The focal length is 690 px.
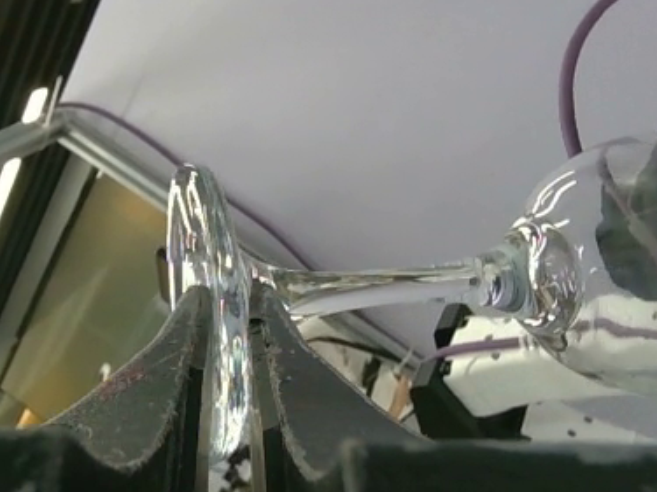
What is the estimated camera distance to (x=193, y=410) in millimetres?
82

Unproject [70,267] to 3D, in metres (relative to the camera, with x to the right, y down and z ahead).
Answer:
(-1.588, 0.130, 4.101)

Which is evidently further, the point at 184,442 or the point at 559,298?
the point at 559,298

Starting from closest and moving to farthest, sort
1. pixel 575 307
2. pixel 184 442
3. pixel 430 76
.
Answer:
pixel 184 442 → pixel 575 307 → pixel 430 76

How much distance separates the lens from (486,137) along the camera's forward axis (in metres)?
0.780

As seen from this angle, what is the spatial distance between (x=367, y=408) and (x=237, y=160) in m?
0.796

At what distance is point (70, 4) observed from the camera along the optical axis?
287.5 cm

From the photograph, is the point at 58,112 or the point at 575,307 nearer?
the point at 575,307

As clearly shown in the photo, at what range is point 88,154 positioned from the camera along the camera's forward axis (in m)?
0.882

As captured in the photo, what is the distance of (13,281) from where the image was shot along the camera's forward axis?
4.188 m

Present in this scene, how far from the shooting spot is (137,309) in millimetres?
4097

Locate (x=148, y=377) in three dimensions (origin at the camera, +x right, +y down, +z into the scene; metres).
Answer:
(-0.024, 0.018, 0.092)

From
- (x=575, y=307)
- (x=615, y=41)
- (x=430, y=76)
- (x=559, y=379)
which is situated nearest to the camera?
(x=575, y=307)

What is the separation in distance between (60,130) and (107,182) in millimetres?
3141

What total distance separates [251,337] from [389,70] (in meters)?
0.697

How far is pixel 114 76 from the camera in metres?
0.850

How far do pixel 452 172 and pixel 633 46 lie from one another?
221mm

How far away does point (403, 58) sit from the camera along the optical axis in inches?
30.02

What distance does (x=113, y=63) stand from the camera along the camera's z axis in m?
0.844

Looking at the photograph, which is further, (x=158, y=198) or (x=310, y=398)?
(x=158, y=198)

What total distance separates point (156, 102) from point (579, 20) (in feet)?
1.622

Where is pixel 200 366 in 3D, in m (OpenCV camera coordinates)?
(-0.019, 0.017, 0.099)

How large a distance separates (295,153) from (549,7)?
0.322 meters
